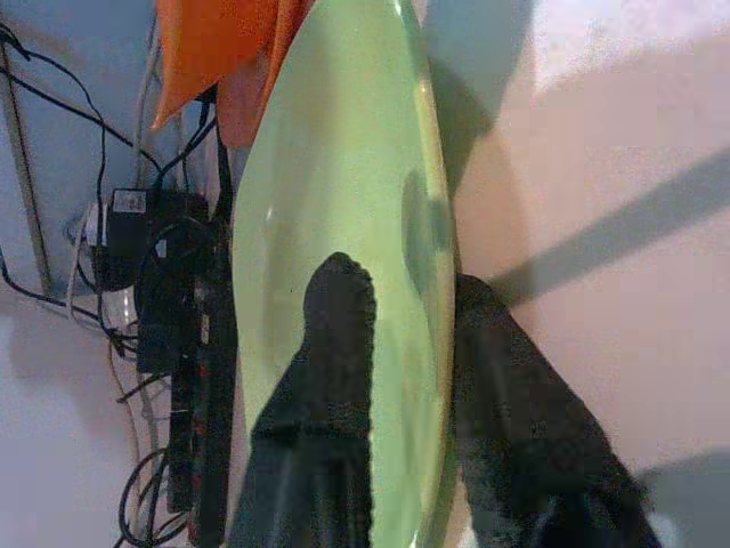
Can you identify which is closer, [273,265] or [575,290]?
[575,290]

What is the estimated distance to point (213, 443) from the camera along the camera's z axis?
40.3 cm

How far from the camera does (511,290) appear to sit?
3.64 inches

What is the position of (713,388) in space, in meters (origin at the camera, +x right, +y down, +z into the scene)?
(0.048, 0.015, 0.063)

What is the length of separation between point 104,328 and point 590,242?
0.529 m

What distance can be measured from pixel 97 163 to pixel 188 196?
11.0 cm

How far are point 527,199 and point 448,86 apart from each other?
39 mm

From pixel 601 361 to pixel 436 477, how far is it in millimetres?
39

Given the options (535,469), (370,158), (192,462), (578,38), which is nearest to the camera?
(535,469)

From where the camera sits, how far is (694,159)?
0.064m

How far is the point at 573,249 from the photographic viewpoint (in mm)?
81

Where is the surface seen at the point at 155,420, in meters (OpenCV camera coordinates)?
(-0.254, 0.170, 0.560)

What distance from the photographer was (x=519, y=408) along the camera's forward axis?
0.067 meters

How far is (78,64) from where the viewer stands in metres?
0.436

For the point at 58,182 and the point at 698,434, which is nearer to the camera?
the point at 698,434

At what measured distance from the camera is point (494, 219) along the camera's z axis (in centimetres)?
9.8

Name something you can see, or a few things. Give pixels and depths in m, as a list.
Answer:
- plate (330, 159): 0.177 m

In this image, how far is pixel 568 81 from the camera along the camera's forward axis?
8.3 centimetres
